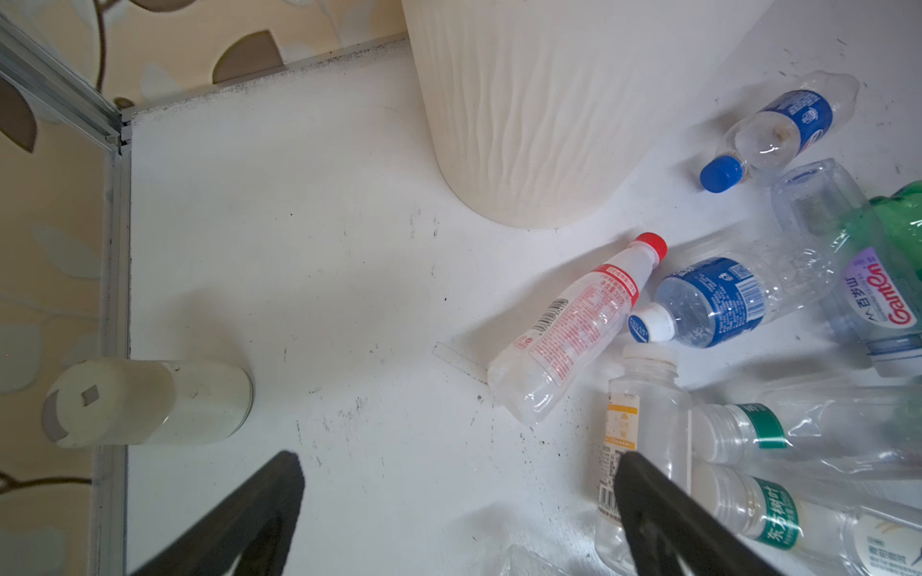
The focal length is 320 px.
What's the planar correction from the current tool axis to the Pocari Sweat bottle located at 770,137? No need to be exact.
30 cm to the right; 7 cm up
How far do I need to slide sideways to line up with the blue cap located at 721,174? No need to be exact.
26 cm to the right
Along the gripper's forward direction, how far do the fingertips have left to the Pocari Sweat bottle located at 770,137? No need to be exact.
27 cm
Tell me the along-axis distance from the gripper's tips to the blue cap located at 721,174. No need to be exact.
26 cm
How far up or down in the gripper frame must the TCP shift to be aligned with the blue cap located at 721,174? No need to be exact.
4 cm up
